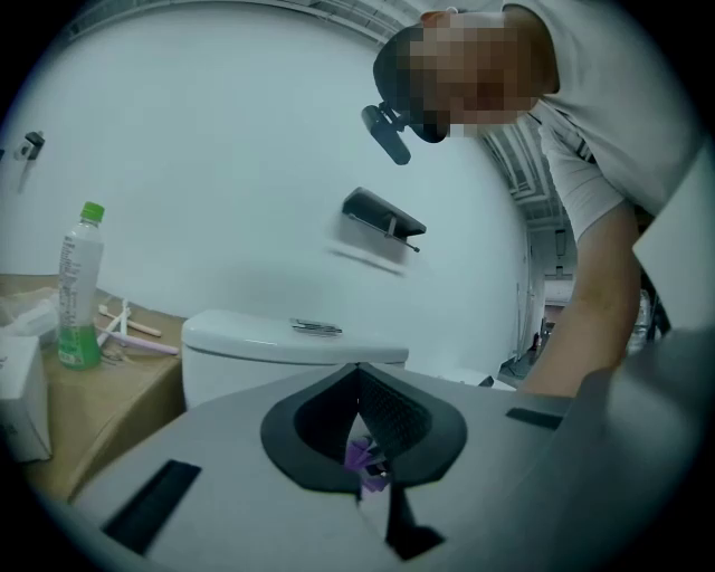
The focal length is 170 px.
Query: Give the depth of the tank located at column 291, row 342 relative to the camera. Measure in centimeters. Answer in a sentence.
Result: In this image, the depth of the tank located at column 291, row 342 is roughly 19.5 cm.
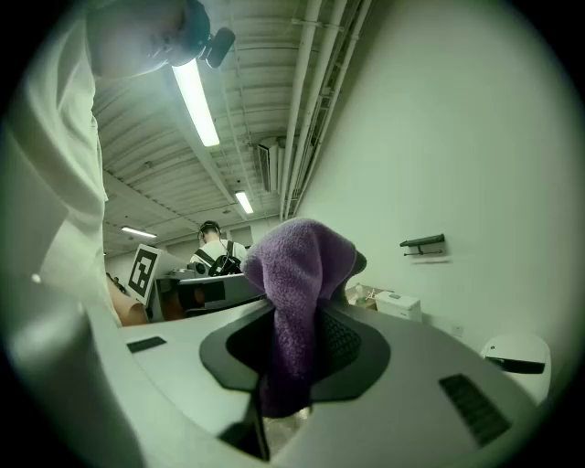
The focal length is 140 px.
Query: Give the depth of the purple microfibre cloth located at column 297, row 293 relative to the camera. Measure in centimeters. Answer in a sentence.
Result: In this image, the depth of the purple microfibre cloth located at column 297, row 293 is roughly 8.5 cm.
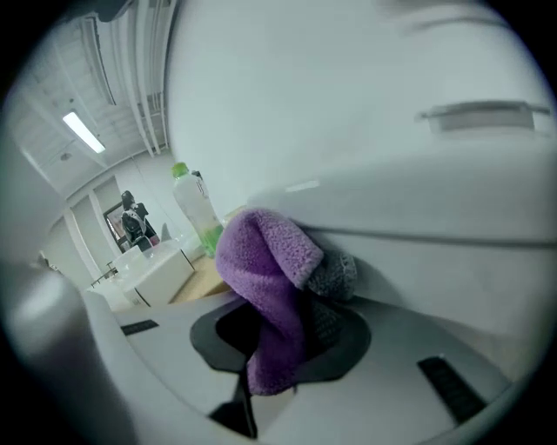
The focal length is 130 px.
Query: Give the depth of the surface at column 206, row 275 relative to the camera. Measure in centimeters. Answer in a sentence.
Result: In this image, the depth of the surface at column 206, row 275 is roughly 17.8 cm.
